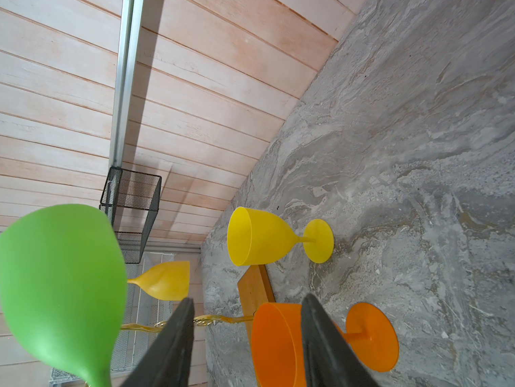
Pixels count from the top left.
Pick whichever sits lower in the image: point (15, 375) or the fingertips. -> Point (15, 375).
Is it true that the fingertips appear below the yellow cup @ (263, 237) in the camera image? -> Yes.
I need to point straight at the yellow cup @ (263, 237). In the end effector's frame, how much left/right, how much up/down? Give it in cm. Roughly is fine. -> 2 cm right, 13 cm down.
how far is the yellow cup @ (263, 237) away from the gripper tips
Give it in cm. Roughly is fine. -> 24 cm.
